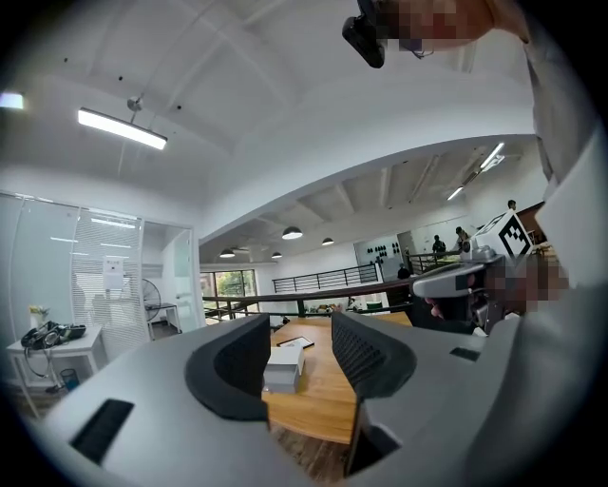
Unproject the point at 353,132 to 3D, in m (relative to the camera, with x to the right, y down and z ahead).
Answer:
(0.583, -1.259, 1.322)

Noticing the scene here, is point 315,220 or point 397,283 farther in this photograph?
point 315,220

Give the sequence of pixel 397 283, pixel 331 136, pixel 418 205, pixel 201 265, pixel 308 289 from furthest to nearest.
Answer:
pixel 308 289
pixel 418 205
pixel 201 265
pixel 331 136
pixel 397 283

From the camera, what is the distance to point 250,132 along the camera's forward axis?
2.12 m

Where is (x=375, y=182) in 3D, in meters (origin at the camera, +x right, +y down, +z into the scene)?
(2.567, -2.158, 4.441)

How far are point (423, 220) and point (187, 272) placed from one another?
8927 mm

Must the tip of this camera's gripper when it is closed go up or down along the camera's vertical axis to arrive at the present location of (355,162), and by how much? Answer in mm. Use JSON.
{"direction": "up", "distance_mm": 893}

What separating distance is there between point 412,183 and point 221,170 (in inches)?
240.55

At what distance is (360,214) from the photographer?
6821 millimetres

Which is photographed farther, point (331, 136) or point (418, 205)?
point (418, 205)

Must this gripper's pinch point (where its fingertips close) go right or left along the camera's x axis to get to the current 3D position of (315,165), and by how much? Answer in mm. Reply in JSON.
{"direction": "right", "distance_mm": 147}

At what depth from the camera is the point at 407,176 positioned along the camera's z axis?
395.3 cm

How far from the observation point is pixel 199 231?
2511mm

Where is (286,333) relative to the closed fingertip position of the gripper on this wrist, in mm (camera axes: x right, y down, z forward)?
(-132, 649, 896)

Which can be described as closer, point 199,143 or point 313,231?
point 199,143

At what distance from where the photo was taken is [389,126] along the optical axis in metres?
1.14

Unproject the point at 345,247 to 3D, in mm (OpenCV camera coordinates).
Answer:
(2295, 215, 7417)

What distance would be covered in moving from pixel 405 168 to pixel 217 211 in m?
5.21

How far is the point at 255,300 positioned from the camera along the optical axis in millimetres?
1792

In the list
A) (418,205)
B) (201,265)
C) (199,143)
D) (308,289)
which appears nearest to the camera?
(199,143)

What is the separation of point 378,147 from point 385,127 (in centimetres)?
29.9

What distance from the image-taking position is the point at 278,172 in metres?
1.75

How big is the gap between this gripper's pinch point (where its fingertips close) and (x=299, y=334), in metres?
1.06

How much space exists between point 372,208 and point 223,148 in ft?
21.81

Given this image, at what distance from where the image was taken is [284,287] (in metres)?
8.59

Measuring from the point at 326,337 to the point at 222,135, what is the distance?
324.2cm

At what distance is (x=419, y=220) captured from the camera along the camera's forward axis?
18.944 ft
